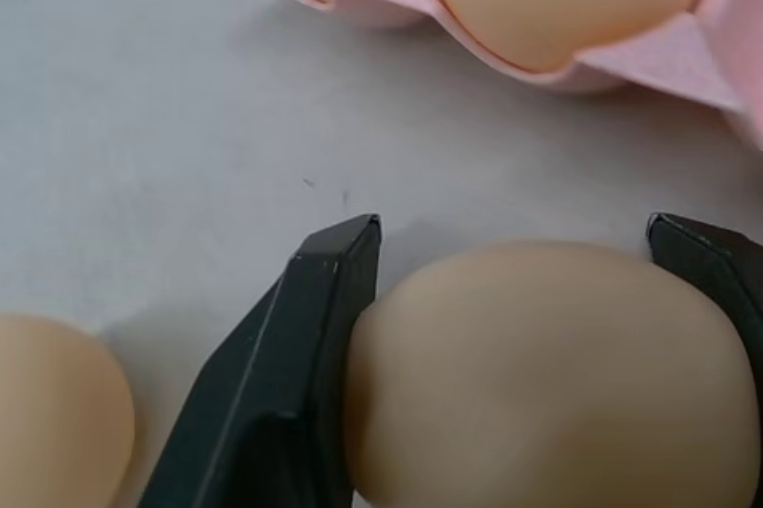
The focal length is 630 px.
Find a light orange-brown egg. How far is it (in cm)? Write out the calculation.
Position in the image: (549, 393)
Edge pixels: (346, 406), (755, 400)
Size in the image = √((755 - 346)² + (406 - 400)²) = 409 px
Real size ≈ 4.4 cm
Depth = focal length × real size / size in the image = 630 × 4.4 / 409 = 6.8 cm
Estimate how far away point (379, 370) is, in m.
0.07
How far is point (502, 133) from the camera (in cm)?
11.6
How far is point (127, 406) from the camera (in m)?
0.09
